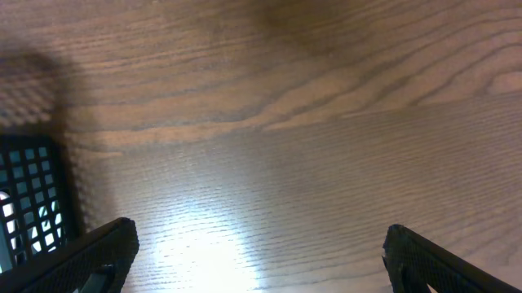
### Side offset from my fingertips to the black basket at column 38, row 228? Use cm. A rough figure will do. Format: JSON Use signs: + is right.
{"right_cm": -18}

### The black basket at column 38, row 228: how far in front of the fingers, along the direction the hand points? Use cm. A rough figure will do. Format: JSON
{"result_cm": 10}

